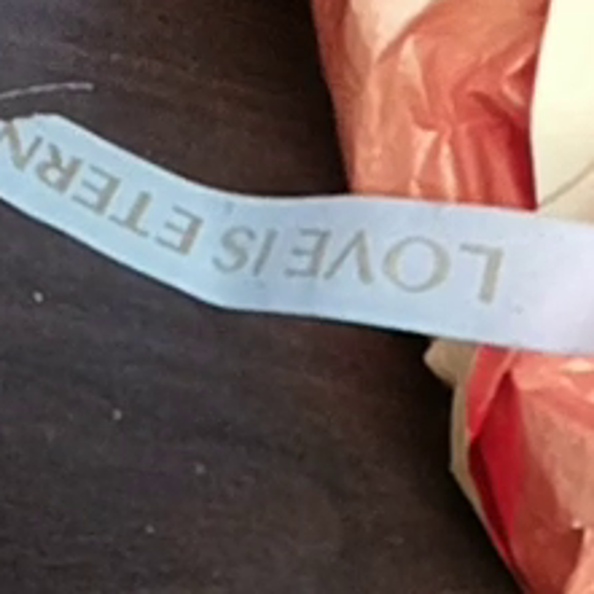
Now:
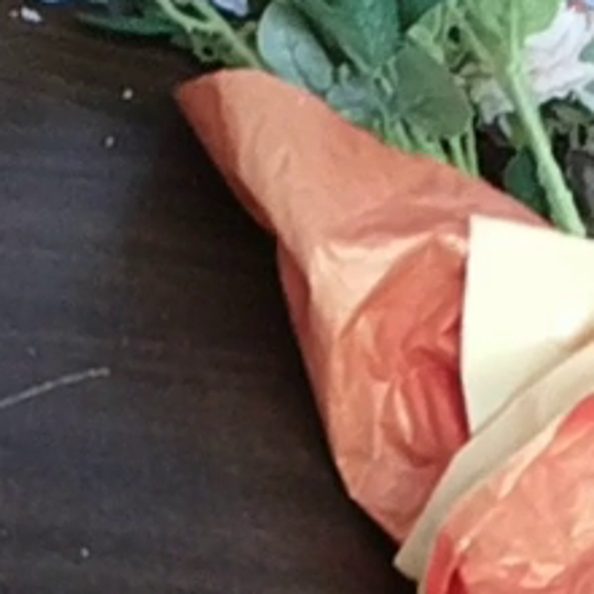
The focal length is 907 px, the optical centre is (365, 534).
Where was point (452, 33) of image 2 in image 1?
out of view
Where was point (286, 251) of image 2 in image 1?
out of view
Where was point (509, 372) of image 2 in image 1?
[589, 136]
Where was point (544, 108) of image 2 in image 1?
out of view
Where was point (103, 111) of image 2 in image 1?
out of view
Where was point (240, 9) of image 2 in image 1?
out of view
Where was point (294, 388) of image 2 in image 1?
[319, 139]
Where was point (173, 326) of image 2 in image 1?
[177, 48]
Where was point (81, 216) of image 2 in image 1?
out of view
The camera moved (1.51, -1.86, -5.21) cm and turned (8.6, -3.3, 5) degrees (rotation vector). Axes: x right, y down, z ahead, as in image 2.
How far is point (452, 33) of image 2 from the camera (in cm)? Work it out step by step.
Same point in image 1: out of view, so can't triangulate
Depth ≈ 31.6 cm
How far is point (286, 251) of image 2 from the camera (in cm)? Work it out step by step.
Same point in image 1: out of view, so can't triangulate
Depth ≈ 23.0 cm
